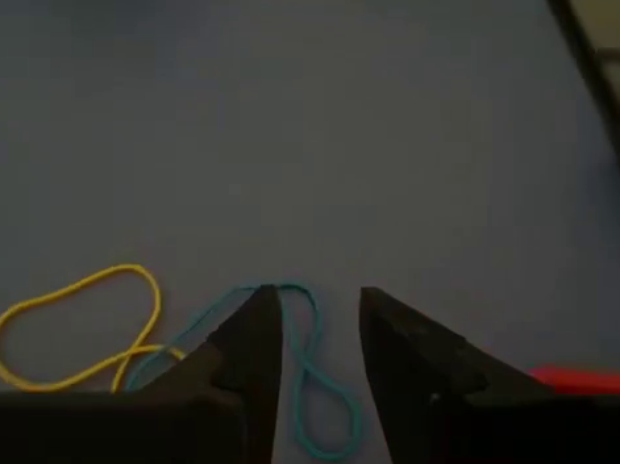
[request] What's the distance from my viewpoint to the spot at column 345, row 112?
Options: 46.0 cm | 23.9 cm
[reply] 23.9 cm
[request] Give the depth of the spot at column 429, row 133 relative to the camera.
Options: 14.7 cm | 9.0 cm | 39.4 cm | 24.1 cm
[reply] 24.1 cm
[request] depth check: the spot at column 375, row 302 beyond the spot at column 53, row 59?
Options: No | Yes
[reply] No
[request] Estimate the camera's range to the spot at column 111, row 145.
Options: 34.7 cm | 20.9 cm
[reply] 20.9 cm
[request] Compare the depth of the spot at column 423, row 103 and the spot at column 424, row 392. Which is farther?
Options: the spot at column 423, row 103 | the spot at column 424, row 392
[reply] the spot at column 423, row 103
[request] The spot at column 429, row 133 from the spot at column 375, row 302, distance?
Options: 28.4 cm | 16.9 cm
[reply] 16.9 cm
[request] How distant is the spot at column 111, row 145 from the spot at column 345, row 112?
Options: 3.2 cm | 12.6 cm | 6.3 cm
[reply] 12.6 cm
